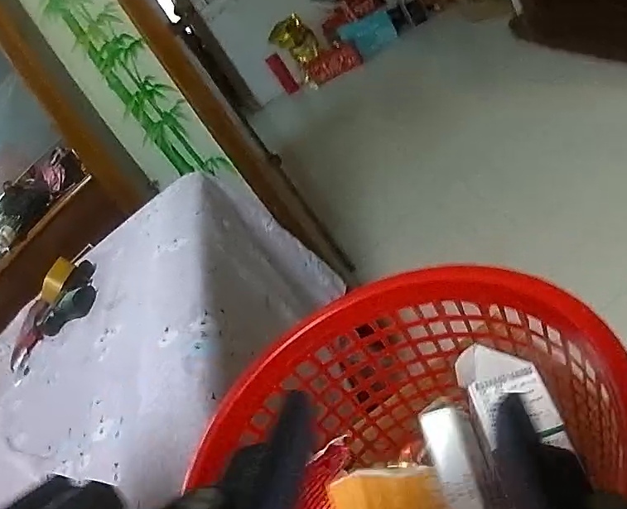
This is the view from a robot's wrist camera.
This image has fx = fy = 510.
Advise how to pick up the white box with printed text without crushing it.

Grip its sides gently.

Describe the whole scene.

A tilted indoor view shows a plastic basket holding boxes and other packaging, next to a surface draped in a pale patterned cloth with a few small items on it. Behind them, green bamboo decorates a panel beside a wooden frame. A pale floor stretches to the far wall, where colorful bags and packages are gathered.

what is distance between the spot at 343,470 and the lilac cloth at 120,362
I need it in meters.

Measured in 3D, the distance from the spot at 343,470 to the lilac cloth at 120,362 is 0.28 meters.

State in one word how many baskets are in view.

One

